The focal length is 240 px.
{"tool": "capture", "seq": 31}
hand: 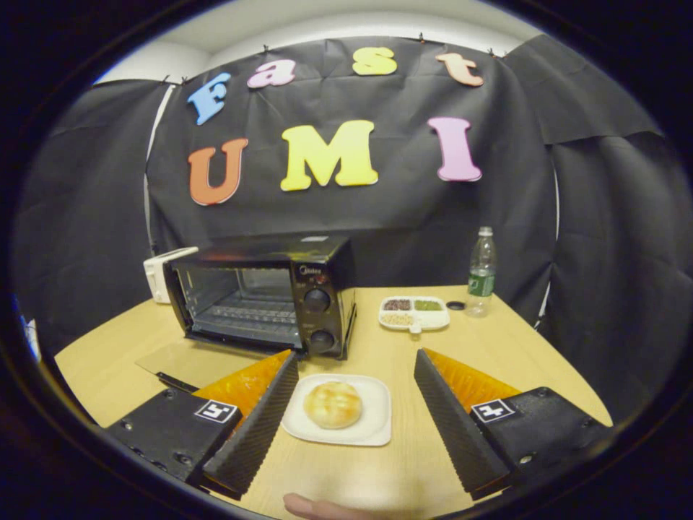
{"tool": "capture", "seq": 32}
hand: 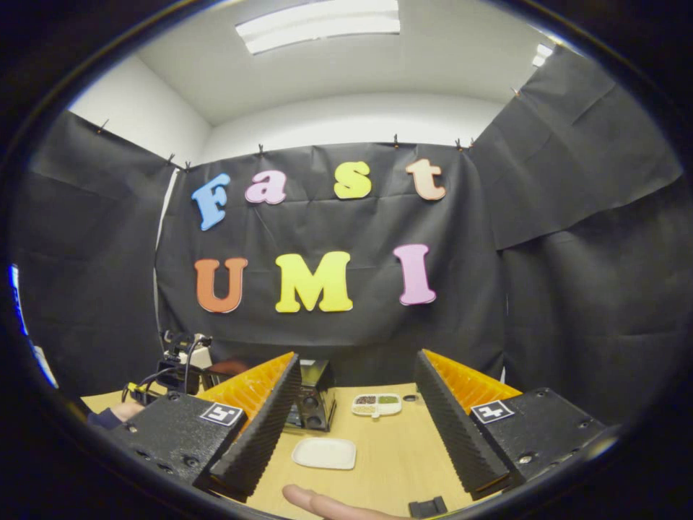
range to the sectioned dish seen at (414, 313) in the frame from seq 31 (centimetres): 49.7
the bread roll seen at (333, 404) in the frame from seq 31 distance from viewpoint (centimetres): 21.1
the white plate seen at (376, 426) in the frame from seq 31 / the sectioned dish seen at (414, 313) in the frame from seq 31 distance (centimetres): 32.8
